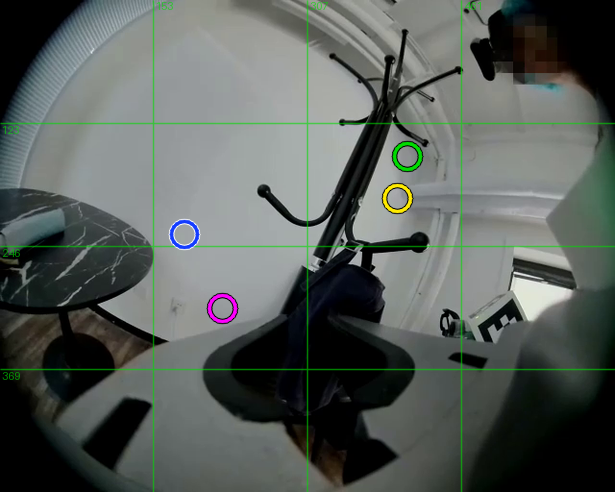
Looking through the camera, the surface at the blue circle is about 0.614 meters away.
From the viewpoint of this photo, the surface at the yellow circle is 1.296 meters away.
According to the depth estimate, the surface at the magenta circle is 0.754 meters from the camera.
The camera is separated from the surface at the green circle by 1.282 meters.
